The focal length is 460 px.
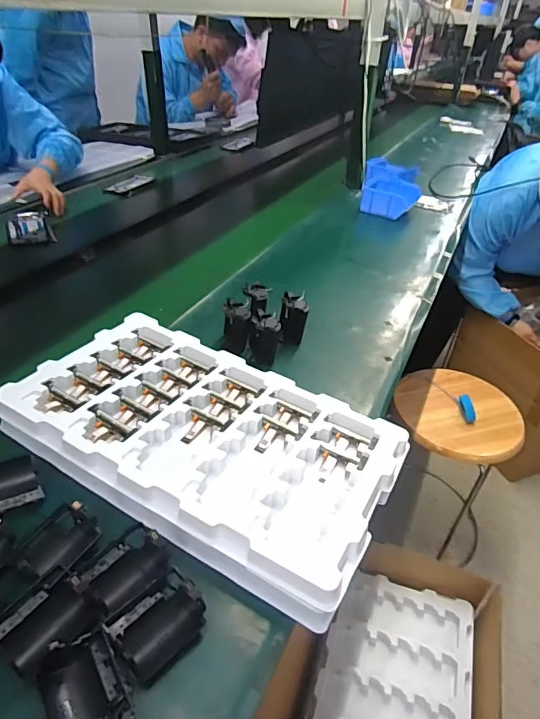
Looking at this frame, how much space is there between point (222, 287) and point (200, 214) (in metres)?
0.949

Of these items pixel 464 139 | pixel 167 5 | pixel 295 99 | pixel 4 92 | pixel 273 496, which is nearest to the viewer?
pixel 273 496

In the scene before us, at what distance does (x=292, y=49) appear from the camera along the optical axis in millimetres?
1357

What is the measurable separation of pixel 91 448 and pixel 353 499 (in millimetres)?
275

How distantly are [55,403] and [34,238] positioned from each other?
605mm

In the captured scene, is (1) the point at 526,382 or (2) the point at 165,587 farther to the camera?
(1) the point at 526,382

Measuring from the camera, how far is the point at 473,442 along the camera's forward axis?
100.7cm

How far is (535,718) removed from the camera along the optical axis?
0.946 m

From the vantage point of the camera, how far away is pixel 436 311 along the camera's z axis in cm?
158.2

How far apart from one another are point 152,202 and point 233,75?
55.63 inches

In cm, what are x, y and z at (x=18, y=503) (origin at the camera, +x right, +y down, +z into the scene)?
(-25.6, 14.6, 47.0)

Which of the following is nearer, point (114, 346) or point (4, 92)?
point (114, 346)

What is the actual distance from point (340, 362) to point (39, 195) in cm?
84.5

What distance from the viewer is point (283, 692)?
752 millimetres

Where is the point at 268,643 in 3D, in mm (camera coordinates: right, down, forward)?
(-1, 243, 395)

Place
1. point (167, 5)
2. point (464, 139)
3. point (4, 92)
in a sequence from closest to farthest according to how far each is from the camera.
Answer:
point (167, 5) → point (4, 92) → point (464, 139)

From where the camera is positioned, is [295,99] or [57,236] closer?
[57,236]

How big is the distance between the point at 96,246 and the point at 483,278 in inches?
42.72

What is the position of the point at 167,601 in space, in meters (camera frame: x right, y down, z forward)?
(-0.090, 0.213, 0.406)

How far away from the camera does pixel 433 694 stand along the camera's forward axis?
77.6 centimetres

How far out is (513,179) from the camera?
121.6cm

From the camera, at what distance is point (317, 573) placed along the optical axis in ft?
1.288

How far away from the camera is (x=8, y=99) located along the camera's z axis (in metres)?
1.203
